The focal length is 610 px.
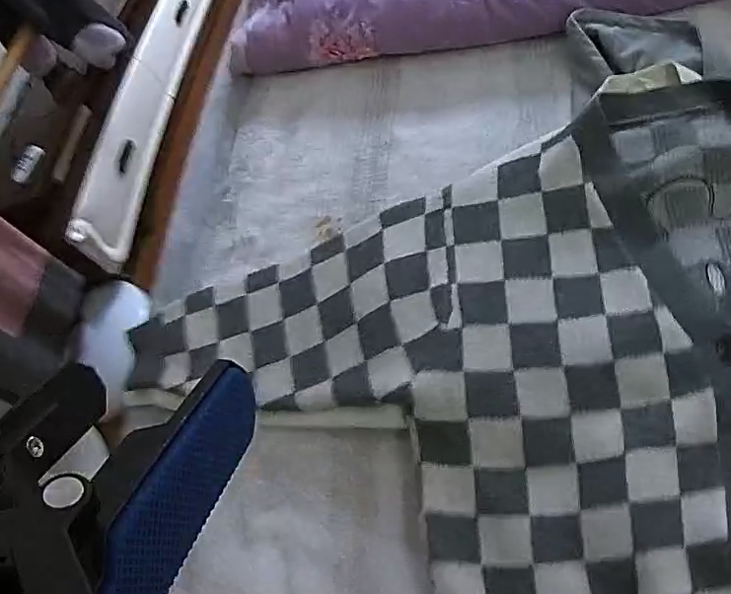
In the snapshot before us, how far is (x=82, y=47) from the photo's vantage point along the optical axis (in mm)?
1263

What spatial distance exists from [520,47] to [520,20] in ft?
0.130

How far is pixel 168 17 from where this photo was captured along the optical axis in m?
1.649

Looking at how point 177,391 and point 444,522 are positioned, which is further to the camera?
point 177,391

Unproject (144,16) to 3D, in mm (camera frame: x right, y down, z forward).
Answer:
(-686, -770, 1545)

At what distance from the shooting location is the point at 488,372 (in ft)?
1.798

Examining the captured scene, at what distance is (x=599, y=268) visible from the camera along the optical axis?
557 millimetres

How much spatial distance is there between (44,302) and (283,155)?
747mm

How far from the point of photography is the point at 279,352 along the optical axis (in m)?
0.661

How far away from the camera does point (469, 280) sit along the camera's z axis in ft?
1.967

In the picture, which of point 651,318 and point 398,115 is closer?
point 651,318

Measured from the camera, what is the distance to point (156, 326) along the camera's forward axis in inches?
28.55

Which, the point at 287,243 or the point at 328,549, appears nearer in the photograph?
the point at 328,549

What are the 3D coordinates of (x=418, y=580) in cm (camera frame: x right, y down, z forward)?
(3.6, 26.7, 52.0)

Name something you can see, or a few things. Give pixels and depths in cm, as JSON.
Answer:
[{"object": "bed", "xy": [300, 542], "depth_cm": 57.7}]

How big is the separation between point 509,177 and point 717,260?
0.809 ft

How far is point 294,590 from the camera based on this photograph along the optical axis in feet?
1.832

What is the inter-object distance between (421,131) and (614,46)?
10.48 inches
